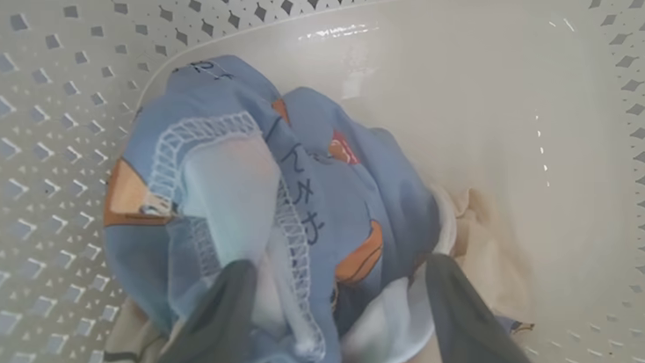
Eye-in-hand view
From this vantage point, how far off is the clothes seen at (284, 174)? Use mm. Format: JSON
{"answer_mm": 131}
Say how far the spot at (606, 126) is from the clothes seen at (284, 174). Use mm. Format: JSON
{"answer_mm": 189}
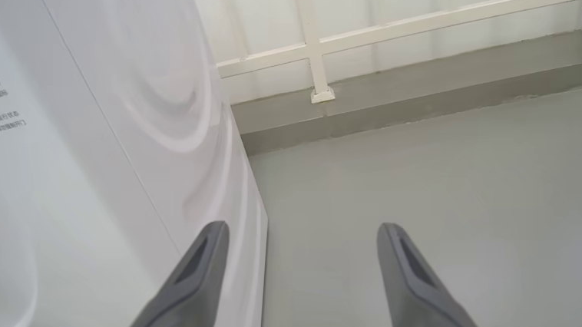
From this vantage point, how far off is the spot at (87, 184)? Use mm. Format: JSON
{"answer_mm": 254}
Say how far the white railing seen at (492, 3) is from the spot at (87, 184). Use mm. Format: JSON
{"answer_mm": 1165}
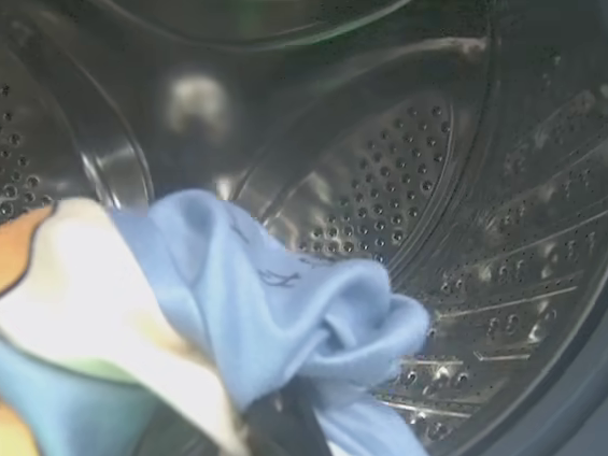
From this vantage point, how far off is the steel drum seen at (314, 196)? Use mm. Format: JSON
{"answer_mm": 477}
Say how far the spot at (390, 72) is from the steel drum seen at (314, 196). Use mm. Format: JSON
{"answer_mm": 117}
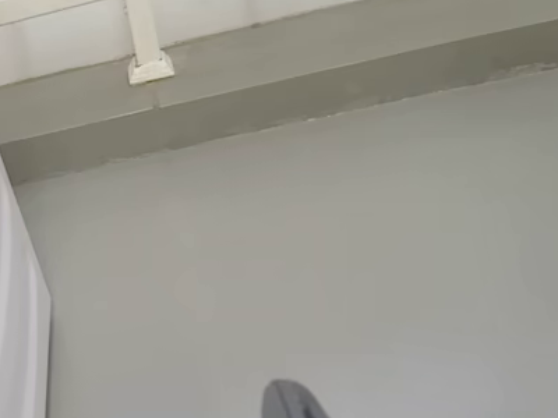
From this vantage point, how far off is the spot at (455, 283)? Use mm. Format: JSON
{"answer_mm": 737}
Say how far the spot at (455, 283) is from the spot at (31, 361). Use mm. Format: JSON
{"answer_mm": 426}
